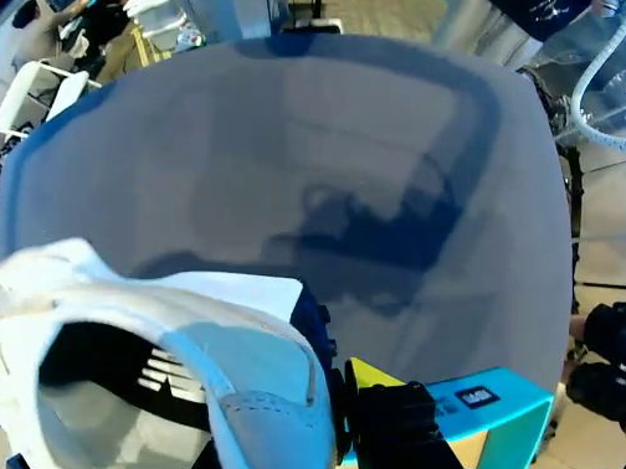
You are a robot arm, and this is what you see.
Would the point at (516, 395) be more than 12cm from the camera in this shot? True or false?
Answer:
true
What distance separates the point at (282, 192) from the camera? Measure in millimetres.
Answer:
Maybe 363mm.
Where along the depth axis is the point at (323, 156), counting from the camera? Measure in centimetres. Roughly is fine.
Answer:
Approximately 37cm.
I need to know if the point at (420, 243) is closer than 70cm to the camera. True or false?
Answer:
true
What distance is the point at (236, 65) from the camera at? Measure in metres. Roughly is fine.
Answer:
Maybe 0.39m.
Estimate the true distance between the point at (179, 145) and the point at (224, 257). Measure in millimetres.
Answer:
They're about 201mm apart.
